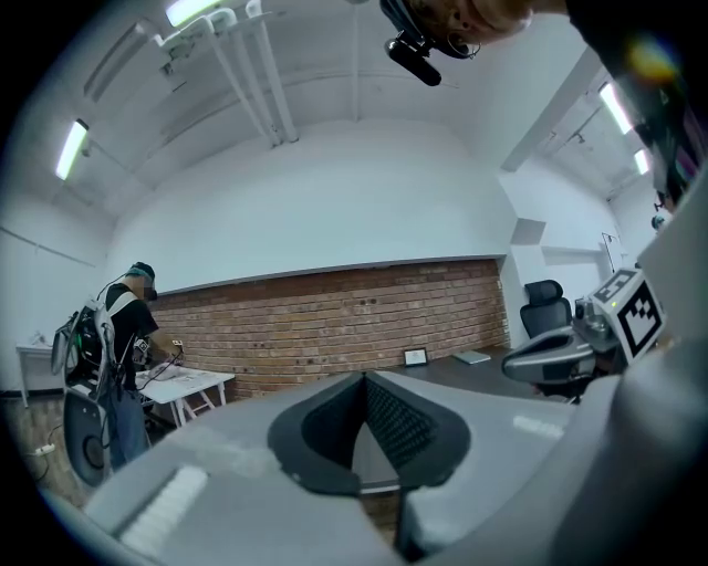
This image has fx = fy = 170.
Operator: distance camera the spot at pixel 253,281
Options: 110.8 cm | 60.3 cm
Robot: 110.8 cm
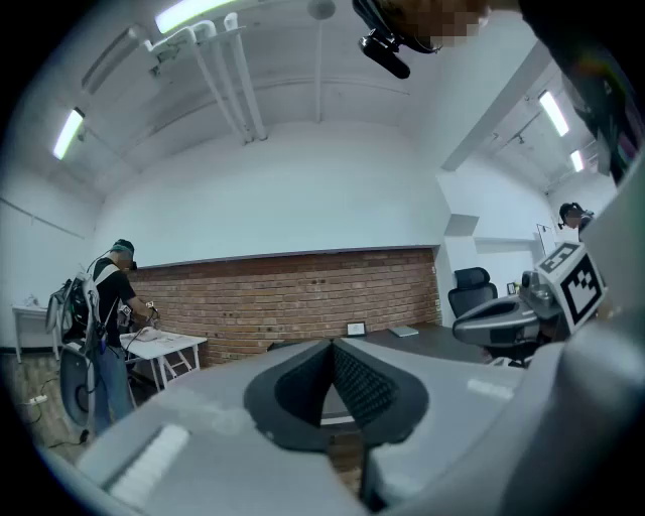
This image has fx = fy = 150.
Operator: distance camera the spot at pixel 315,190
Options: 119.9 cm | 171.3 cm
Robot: 119.9 cm
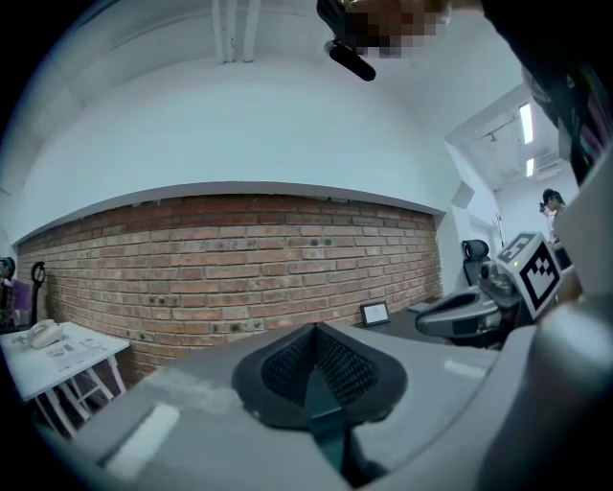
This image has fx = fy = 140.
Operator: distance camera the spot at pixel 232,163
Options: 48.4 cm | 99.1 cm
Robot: 48.4 cm
